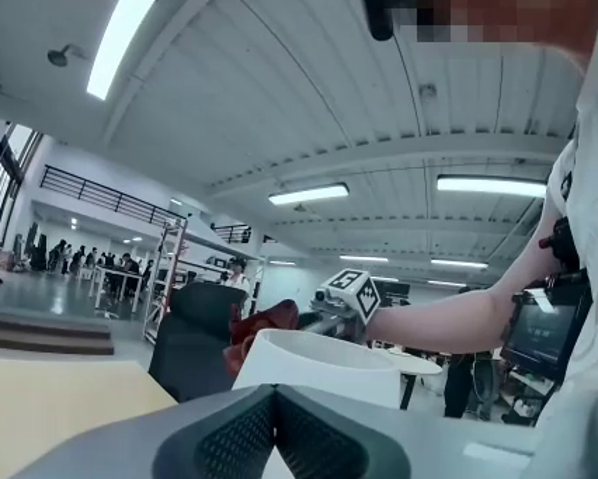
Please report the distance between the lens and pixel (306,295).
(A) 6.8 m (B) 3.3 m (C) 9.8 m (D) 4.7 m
D
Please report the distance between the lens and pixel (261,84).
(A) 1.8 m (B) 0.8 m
A
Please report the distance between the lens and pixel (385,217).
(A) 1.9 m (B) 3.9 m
B
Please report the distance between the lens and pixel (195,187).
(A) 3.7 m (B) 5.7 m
A
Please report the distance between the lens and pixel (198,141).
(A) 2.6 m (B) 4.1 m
A
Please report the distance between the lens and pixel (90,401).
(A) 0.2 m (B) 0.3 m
B
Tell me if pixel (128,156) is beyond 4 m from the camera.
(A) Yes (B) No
B
